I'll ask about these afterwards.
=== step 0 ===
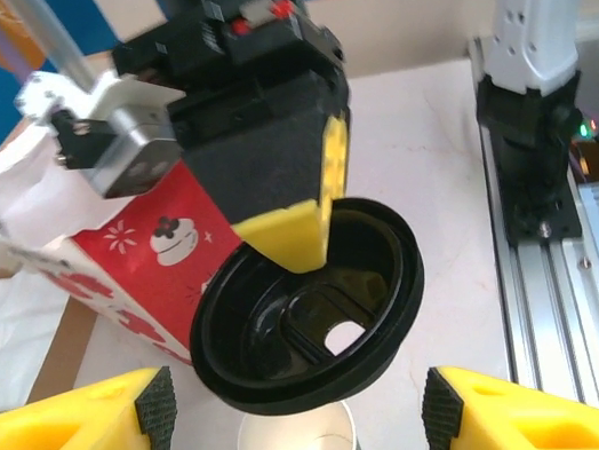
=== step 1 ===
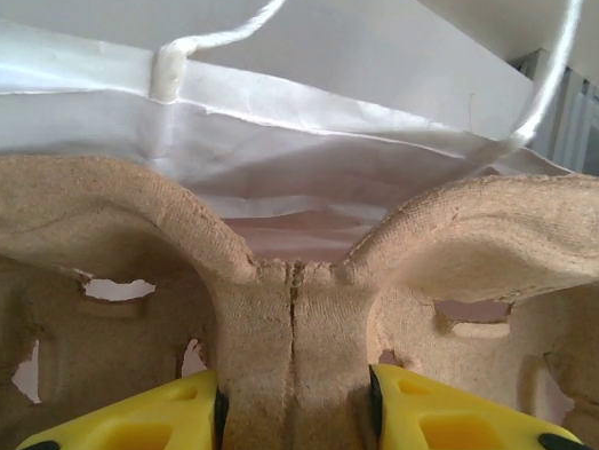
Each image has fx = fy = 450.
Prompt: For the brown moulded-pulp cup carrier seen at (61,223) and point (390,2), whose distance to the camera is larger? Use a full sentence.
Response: Ranking the brown moulded-pulp cup carrier seen at (61,223) and point (390,2) by depth, the farther comes out as point (390,2).

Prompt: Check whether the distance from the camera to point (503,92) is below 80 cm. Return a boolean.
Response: True

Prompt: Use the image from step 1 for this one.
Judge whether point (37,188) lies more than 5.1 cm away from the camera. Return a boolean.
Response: True

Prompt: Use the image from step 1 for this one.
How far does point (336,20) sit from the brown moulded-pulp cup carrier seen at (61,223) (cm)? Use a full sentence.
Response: Between the brown moulded-pulp cup carrier seen at (61,223) and point (336,20), the distance is 41.4 cm.

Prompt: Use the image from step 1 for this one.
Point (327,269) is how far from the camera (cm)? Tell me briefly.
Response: The z-distance from the camera to point (327,269) is 7.9 cm.

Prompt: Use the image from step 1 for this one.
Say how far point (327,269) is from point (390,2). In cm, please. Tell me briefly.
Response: Point (327,269) and point (390,2) sit about 46.6 cm from each other.

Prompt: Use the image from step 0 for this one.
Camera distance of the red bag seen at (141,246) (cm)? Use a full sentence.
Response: The distance from the camera to the red bag seen at (141,246) is 33.4 cm.

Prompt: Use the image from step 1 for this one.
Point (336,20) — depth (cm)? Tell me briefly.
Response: Looking through the camera, point (336,20) is about 43.7 cm away.

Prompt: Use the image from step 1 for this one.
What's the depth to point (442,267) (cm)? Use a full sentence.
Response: The estimated depth of point (442,267) from the camera is 9.7 cm.

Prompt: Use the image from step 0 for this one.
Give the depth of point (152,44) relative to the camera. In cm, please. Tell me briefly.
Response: The distance from the camera to point (152,44) is 14.6 cm.

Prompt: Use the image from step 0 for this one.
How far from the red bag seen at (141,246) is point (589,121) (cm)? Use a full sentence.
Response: The vector from point (589,121) to the red bag seen at (141,246) has a length of 52.8 cm.

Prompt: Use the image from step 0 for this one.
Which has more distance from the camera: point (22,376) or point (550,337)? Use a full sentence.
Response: Checking point (550,337) against point (22,376), the farther from the camera turns out to be point (22,376).

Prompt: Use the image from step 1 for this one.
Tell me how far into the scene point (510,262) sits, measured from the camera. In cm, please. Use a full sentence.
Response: Seen from the camera, point (510,262) lies at a depth of 9.2 cm.

